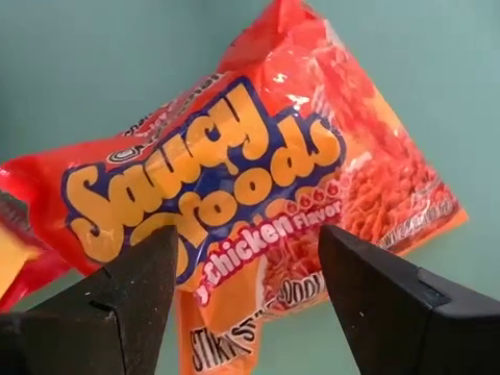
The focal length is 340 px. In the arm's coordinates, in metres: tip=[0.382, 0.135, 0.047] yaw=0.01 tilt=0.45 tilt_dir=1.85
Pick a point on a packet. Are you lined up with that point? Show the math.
Packet: at (278, 154)
Going straight down, the gripper lands at: (256, 245)
Error right in the picture ≈ 0.006 m
Error up in the picture ≈ 0.028 m
Picture right, in the arm's axes = (cos(yaw), sin(yaw)) = (cos(0.01), sin(0.01)) = (1.000, 0.010)
Picture up, in the arm's axes = (-sin(yaw), cos(yaw)) = (-0.010, 1.000)
Move = error right * picture right + error up * picture up = 0.006 * (1.000, 0.010) + 0.028 * (-0.010, 1.000) = (0.006, 0.028) m
Target = tip + move = (0.382, 0.135) + (0.006, 0.028) = (0.388, 0.163) m
Length of the move = sqrt(0.006^2 + 0.028^2) = 0.029 m
Lined up (within 0.02 m)? 0.029 >= 0.02, so no
